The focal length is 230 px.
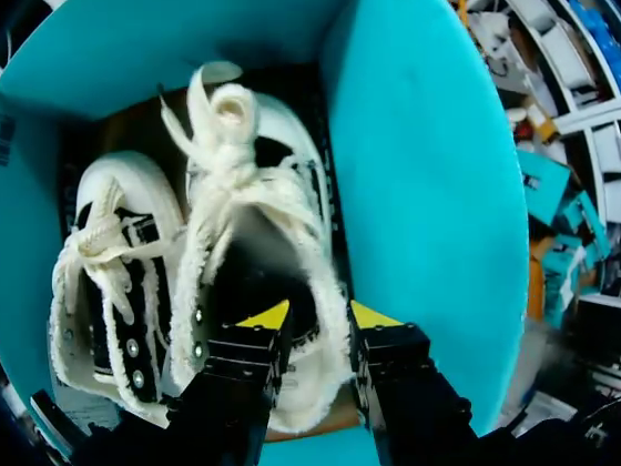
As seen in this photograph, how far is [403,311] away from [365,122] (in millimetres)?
105

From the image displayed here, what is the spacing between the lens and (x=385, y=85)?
93mm

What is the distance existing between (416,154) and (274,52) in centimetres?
15.1

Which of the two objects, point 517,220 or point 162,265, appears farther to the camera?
point 162,265

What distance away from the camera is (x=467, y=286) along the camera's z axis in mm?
71

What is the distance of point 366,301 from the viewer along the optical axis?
15.1 centimetres

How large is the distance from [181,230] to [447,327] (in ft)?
0.56

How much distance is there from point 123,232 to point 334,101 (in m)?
0.17

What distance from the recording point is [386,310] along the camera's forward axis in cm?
13.0

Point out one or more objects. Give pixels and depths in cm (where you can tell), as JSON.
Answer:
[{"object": "nearer-to-wall shoe", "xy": [244, 180]}, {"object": "shoebox walls", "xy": [409, 158], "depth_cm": 9.1}]

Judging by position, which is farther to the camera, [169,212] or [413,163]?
[169,212]

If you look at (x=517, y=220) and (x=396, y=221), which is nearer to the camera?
(x=517, y=220)

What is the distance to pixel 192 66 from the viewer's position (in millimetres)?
137

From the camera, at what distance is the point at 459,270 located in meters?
0.07

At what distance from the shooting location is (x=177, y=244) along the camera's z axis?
14.5 cm

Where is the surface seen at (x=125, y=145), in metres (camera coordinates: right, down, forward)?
(-0.172, -0.076, 0.156)

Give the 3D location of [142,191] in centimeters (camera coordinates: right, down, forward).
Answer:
(-11.3, -2.6, 12.7)

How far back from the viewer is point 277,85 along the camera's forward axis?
0.17 meters
